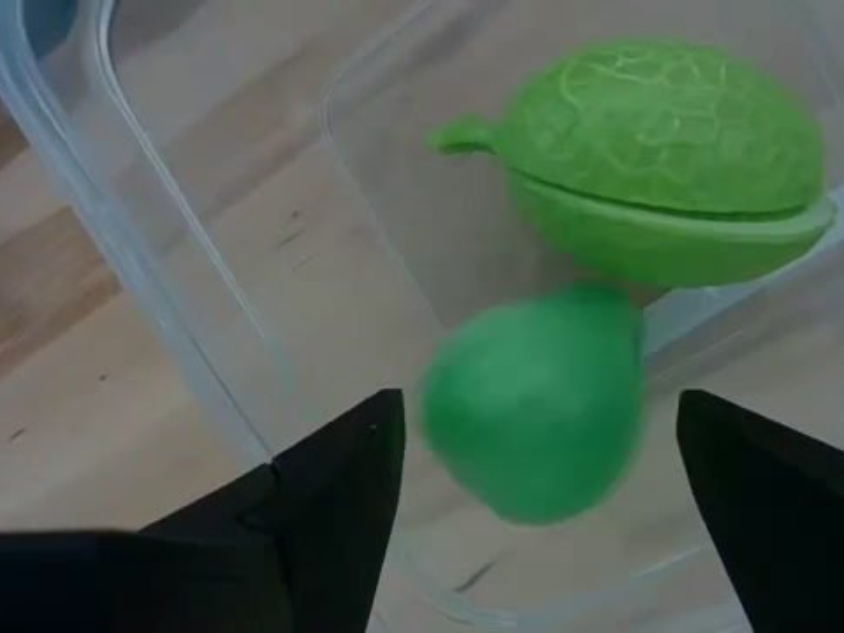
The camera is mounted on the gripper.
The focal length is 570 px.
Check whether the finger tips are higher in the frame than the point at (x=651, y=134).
No.
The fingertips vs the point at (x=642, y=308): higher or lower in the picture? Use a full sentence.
The fingertips are lower in the picture.
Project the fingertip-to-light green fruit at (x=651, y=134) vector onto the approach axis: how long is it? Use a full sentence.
The along-axis distance from the fingertips to the light green fruit at (x=651, y=134) works out to 1.4cm.
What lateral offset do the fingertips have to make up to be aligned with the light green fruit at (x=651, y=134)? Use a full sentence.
The left-right offset of the light green fruit at (x=651, y=134) with respect to the end effector is 1.9cm right.
